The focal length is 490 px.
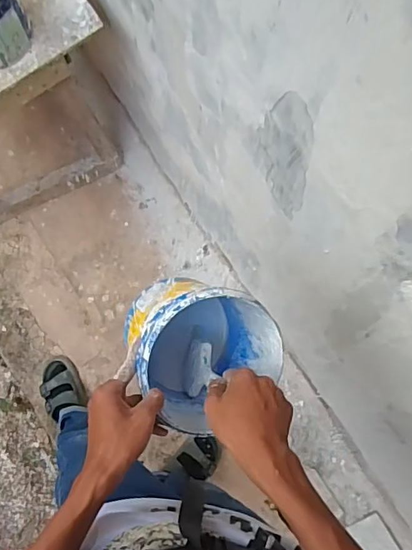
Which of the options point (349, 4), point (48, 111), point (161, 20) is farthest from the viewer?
point (48, 111)

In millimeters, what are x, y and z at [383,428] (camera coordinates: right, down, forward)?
(375, 330, 1064)

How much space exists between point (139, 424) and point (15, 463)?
3.904 feet

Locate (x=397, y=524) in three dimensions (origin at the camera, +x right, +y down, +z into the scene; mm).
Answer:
(527, 693, 1353)

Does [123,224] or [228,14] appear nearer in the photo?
[228,14]

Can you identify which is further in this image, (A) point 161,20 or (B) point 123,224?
(B) point 123,224

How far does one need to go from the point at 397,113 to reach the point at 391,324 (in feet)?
1.202

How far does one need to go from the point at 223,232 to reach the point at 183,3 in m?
0.586

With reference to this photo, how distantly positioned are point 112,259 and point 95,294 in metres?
0.123

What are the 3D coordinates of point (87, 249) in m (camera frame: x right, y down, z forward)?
(-0.370, -0.078, 1.505)

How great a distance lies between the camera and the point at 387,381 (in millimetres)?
933

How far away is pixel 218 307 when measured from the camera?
0.696m

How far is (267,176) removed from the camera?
3.044 ft

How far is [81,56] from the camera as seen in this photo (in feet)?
5.185

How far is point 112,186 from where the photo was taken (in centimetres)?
156.6

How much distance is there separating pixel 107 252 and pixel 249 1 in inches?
37.00

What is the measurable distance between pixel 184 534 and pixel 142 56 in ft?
3.421

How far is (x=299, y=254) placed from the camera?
0.976 m

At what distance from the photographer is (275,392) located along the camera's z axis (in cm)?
49.5

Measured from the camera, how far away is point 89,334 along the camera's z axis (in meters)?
1.457

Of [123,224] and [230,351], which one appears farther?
[123,224]

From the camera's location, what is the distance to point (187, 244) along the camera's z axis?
1512 mm

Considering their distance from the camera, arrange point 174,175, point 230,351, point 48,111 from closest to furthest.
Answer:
point 230,351, point 174,175, point 48,111
